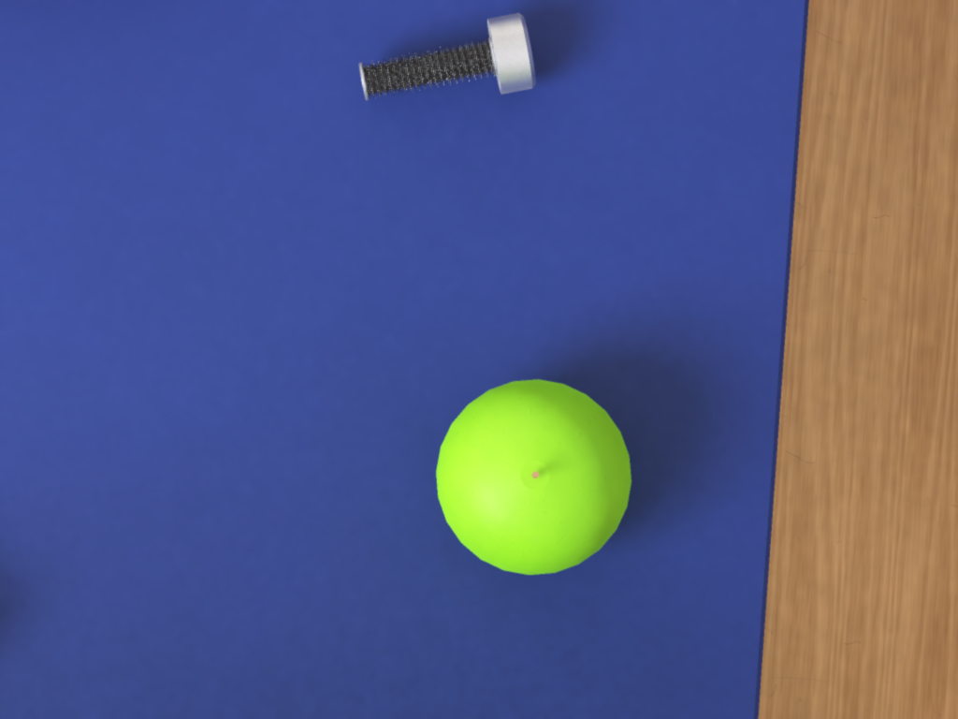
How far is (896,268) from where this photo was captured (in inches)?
59.33

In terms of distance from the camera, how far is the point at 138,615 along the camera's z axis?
803mm

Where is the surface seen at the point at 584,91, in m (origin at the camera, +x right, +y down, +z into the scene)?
(0.043, -0.109, 0.818)

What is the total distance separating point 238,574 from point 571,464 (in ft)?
0.503

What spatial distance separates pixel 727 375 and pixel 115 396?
0.810 feet

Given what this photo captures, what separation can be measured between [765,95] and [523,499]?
204mm

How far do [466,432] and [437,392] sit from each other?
0.199 ft

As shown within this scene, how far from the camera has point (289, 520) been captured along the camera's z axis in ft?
2.643

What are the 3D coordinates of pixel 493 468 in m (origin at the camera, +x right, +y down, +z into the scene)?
(0.005, 0.040, 0.740)

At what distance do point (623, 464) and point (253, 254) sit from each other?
177mm

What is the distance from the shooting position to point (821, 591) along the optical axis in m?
1.489

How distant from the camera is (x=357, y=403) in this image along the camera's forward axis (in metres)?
0.809

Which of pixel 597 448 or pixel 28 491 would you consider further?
pixel 28 491

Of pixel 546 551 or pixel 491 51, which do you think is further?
pixel 491 51

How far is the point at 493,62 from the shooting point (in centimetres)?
79.7

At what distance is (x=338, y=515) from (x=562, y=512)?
4.33 inches

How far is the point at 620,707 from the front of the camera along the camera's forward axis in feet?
2.620

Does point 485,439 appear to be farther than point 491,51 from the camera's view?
No

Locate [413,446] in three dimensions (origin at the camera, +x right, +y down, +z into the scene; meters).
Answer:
(-0.026, 0.035, 0.808)

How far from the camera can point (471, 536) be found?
2.471 ft

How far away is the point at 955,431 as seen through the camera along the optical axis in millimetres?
1497
